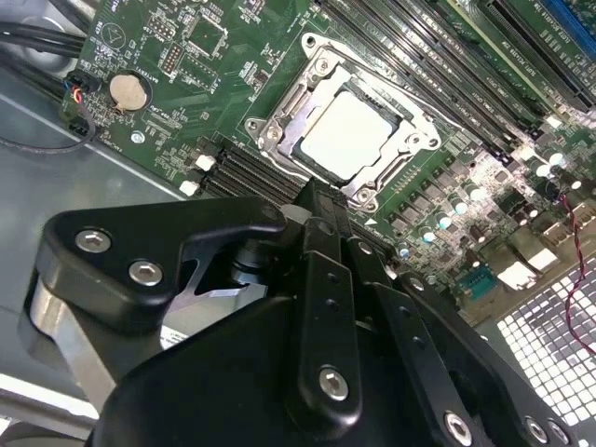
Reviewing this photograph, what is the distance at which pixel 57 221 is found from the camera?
72 mm

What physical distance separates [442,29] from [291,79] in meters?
0.084

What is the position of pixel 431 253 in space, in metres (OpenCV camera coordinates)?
(0.101, 0.025, 0.276)

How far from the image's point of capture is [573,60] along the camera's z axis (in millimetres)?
202

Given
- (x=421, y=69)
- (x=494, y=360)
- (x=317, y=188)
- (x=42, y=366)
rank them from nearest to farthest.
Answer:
1. (x=494, y=360)
2. (x=42, y=366)
3. (x=317, y=188)
4. (x=421, y=69)

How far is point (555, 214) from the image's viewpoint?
247 mm

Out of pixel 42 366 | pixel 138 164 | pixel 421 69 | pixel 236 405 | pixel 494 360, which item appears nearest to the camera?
pixel 236 405

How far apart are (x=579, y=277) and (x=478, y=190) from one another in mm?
75

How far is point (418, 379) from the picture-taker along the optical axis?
0.072 meters

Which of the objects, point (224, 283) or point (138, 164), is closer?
point (224, 283)

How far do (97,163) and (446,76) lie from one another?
0.207 meters

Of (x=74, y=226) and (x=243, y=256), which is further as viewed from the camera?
(x=243, y=256)

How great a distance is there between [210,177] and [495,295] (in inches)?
8.78

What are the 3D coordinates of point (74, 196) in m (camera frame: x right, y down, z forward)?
(-0.113, -0.012, 0.187)

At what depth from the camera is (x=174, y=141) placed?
22.8cm

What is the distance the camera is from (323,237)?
0.387 ft

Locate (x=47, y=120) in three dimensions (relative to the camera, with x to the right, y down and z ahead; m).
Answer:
(-0.145, -0.058, 0.212)

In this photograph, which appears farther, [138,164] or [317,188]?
[138,164]

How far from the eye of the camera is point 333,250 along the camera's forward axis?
0.372 feet

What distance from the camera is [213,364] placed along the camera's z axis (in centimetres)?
6.4

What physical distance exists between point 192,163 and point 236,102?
49 millimetres

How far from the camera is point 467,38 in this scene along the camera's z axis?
0.195m
